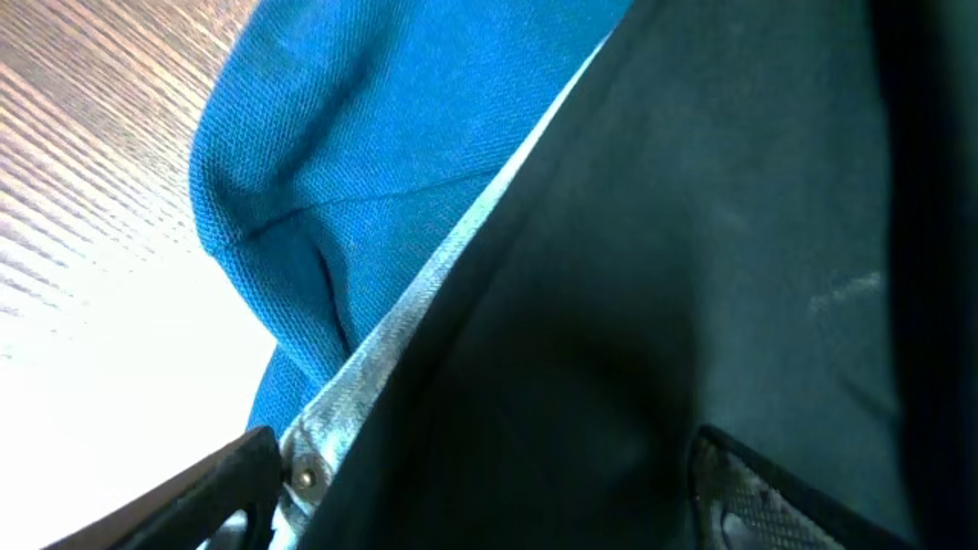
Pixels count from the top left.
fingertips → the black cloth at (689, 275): 6.5 cm
